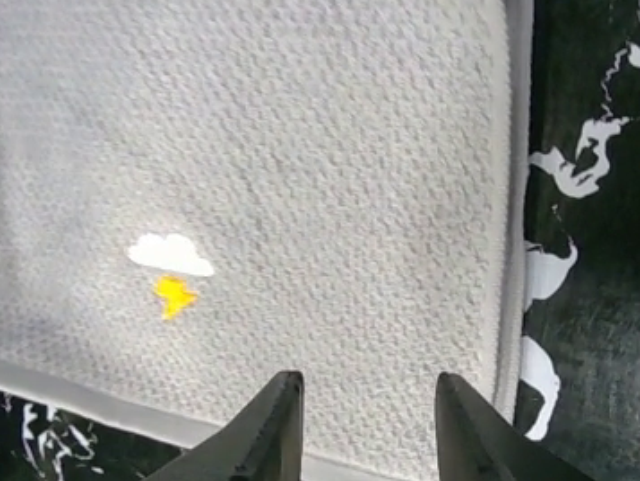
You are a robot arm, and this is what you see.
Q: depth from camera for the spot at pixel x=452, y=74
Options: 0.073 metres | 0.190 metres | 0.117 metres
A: 0.190 metres
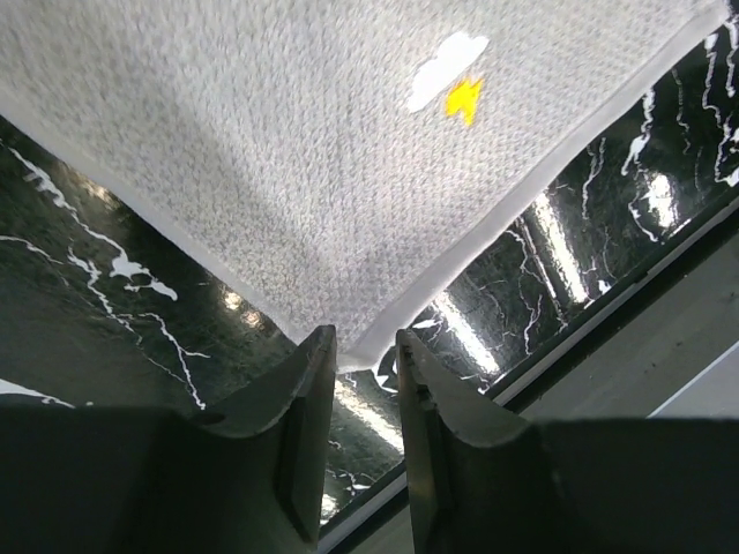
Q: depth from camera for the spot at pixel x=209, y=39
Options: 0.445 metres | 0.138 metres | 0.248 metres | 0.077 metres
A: 0.138 metres
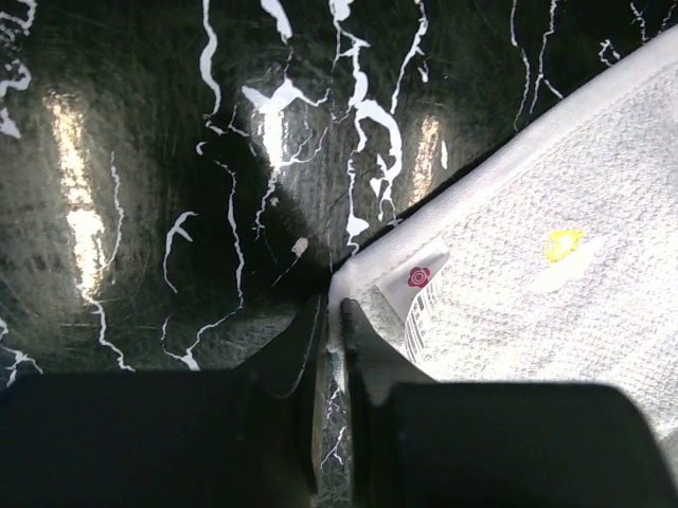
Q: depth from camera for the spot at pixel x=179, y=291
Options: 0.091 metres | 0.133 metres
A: 0.133 metres
